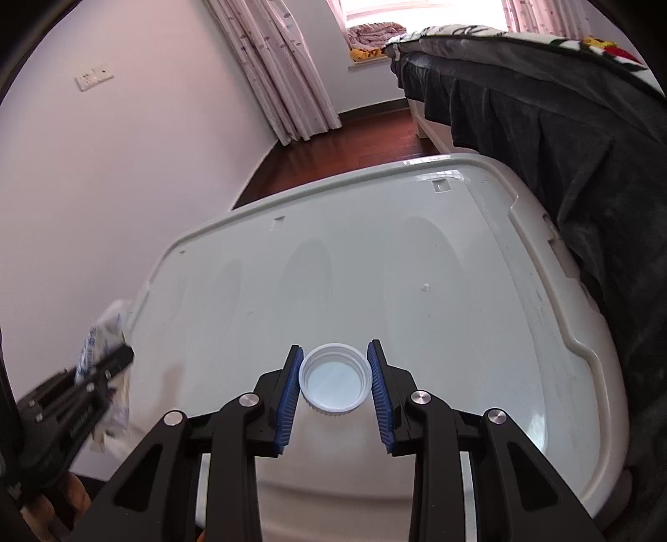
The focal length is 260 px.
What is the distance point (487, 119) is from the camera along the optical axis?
25.5 cm

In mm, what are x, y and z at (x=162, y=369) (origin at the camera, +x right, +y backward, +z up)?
(-222, -261, -101)

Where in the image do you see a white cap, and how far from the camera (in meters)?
[335, 381], 0.102 meters

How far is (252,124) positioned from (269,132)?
0.244 meters

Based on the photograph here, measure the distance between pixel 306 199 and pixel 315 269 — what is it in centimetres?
15.1

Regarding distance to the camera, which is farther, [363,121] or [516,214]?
[363,121]

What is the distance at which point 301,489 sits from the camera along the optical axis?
13.9 centimetres

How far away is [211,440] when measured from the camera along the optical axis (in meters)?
0.060

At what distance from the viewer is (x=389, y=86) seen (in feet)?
4.688

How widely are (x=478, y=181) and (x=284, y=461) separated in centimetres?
35.5

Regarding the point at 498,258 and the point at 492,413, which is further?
the point at 498,258

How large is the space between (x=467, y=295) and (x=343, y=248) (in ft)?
0.454

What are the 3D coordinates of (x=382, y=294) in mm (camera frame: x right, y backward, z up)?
(40, -220, -4)

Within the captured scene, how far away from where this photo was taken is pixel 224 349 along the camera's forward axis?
24.6cm

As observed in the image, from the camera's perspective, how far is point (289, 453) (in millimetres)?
159

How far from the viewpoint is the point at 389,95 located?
1.490 metres

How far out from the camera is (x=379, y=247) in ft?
0.838

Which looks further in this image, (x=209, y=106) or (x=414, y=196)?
(x=209, y=106)
